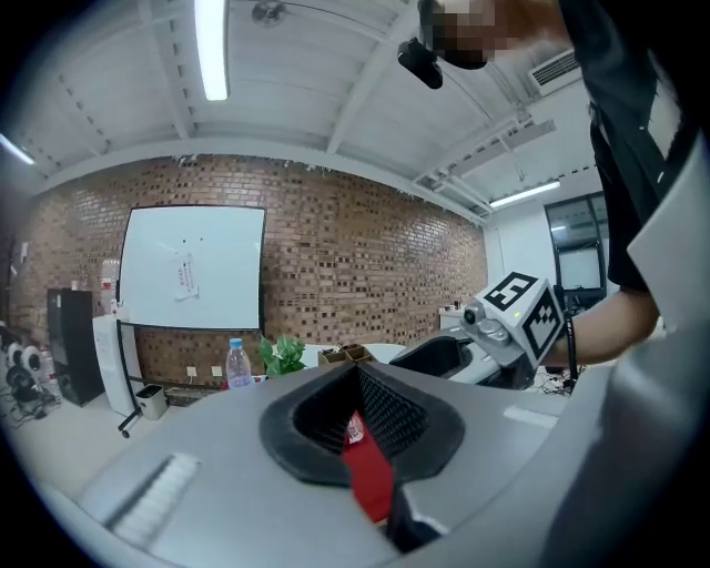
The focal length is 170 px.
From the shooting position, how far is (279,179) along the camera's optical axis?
1.464 meters

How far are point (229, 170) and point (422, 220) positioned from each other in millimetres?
2449

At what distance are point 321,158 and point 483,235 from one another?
3.557 m

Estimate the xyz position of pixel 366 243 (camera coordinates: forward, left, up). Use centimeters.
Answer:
(183.1, -13.0, 42.4)

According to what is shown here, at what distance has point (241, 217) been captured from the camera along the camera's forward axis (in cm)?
105.6

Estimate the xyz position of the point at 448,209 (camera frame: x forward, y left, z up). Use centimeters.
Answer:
(255.4, -162.8, 126.0)

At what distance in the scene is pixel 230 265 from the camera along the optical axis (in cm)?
101.3

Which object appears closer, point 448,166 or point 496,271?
point 448,166

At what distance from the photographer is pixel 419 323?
82.73 inches

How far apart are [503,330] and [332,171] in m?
2.099

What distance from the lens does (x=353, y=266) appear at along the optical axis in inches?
68.63

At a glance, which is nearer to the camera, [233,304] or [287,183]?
[233,304]

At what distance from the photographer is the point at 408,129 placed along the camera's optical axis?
59.24 inches

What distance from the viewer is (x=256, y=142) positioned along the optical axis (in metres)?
1.349

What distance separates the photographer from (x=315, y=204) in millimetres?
1614

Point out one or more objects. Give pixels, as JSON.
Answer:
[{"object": "whiteboard", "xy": [194, 265]}]

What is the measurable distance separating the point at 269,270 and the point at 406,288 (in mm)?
1559

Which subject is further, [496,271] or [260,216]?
[496,271]
